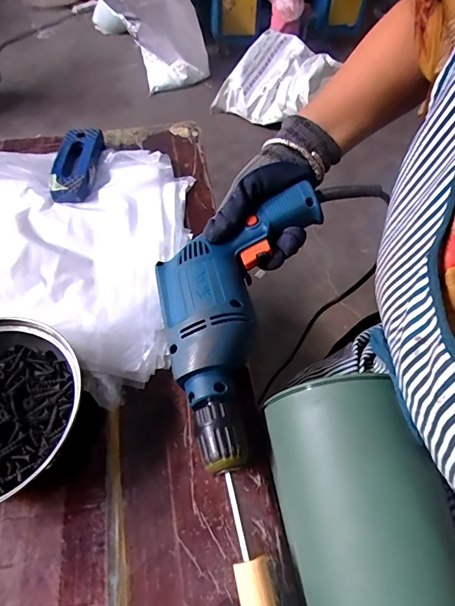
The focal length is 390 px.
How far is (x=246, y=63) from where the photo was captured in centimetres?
167.7

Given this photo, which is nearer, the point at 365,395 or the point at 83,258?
the point at 365,395

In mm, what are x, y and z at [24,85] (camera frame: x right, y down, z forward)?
(-1103, -1179, 2091)

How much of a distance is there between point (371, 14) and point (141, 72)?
1.260 meters

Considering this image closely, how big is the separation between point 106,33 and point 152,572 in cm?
280.7

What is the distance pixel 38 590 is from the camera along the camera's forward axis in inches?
10.93

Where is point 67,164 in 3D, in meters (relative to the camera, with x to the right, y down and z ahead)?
(-0.216, -0.187, 0.521)

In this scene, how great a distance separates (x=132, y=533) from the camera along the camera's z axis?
29.8 cm

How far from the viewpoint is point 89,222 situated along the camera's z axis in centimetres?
47.9

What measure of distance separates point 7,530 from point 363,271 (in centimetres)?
122.2

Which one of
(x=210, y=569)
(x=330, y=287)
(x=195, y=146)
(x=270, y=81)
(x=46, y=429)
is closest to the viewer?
(x=210, y=569)

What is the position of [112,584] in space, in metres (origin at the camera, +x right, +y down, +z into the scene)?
(-0.083, 0.204, 0.279)

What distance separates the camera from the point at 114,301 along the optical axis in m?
0.392

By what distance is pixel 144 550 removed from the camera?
0.292m

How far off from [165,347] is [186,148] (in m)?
0.329

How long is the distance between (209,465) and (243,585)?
0.075 meters

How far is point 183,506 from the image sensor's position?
30.7 centimetres

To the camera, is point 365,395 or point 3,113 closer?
point 365,395

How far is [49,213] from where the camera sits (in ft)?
1.588

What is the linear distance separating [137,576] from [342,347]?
1.224 ft

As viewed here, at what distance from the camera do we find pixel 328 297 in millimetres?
1292

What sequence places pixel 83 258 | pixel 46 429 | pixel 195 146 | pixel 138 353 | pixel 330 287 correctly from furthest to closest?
pixel 330 287 > pixel 195 146 > pixel 83 258 > pixel 138 353 > pixel 46 429

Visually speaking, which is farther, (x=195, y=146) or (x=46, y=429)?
(x=195, y=146)
